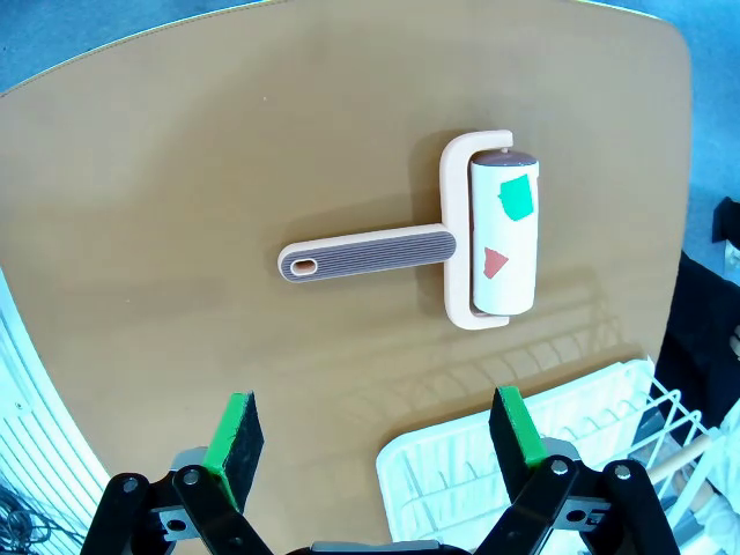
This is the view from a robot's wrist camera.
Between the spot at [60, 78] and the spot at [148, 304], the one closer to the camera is the spot at [60, 78].
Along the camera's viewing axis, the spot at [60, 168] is 21.4 cm out.
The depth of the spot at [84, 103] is 20.3 cm.
